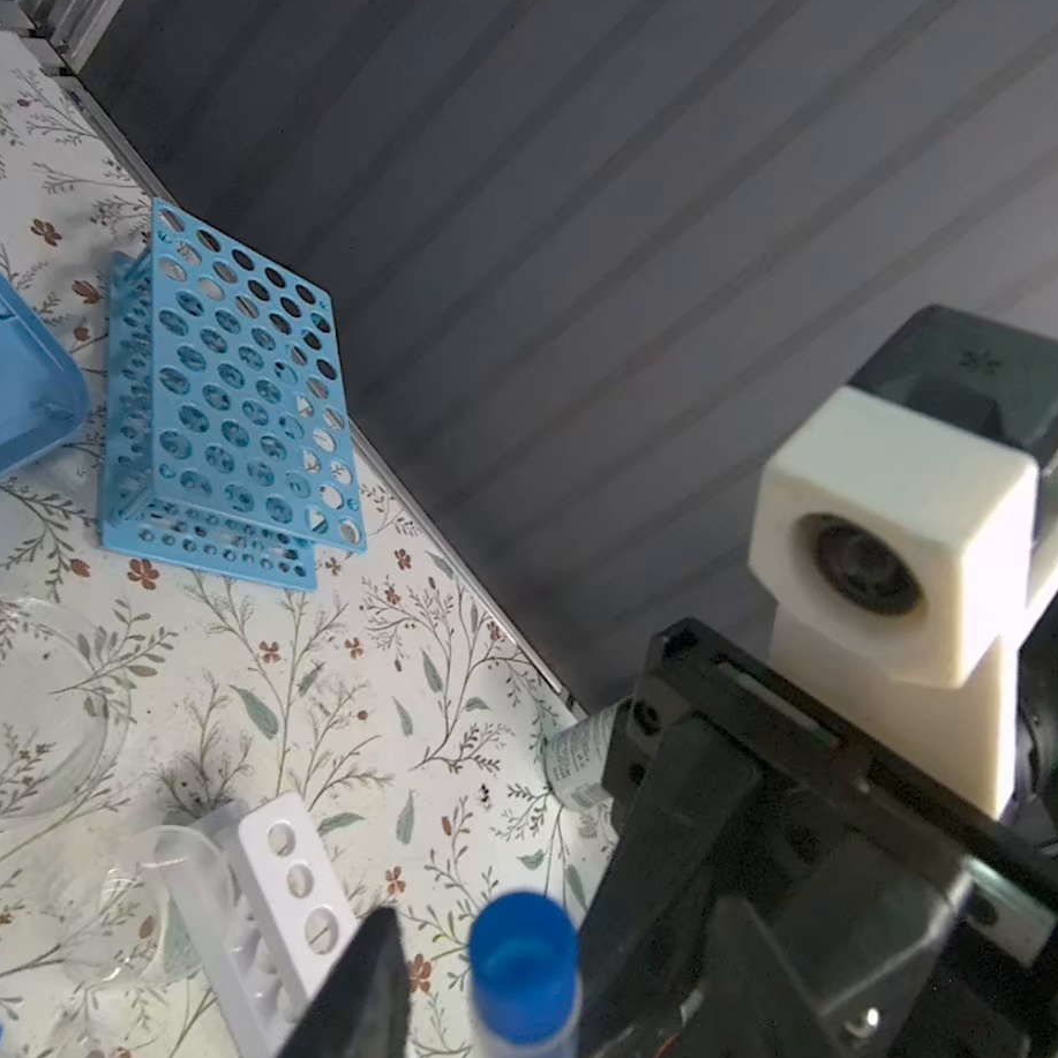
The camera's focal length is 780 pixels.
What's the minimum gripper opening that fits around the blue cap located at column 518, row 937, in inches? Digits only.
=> 0.5
